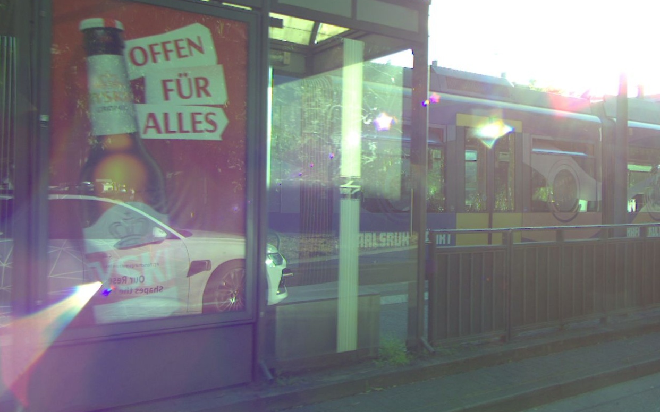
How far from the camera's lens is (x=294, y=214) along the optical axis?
258 inches

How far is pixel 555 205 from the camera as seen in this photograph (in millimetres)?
9693

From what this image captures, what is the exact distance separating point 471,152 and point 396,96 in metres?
1.69

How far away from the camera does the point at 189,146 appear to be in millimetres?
2976

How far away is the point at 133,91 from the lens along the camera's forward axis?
2749 mm

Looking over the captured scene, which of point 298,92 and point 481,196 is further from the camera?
point 481,196

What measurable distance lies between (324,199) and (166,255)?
399 centimetres

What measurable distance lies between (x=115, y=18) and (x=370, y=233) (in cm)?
501

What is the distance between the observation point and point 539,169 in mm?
9322

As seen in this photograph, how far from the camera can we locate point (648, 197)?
37.6 feet

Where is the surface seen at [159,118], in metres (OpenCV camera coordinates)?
(-0.97, -0.48, 2.86)

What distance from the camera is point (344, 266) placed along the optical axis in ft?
12.1

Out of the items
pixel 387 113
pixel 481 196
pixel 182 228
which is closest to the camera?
pixel 182 228

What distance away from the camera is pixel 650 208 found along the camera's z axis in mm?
11498

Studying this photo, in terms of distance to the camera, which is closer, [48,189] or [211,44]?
[48,189]

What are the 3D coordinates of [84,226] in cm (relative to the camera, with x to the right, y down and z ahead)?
(-130, 11, 264)

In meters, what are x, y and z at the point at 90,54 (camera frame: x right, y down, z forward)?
(-1.26, -0.77, 2.60)

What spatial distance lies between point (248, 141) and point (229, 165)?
189 mm

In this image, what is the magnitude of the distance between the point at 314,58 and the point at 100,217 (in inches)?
118

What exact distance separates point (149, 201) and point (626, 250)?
16.4 ft

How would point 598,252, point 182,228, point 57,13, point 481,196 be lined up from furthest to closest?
point 481,196
point 598,252
point 182,228
point 57,13

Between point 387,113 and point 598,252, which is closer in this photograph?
point 598,252

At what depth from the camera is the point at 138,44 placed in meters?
2.79
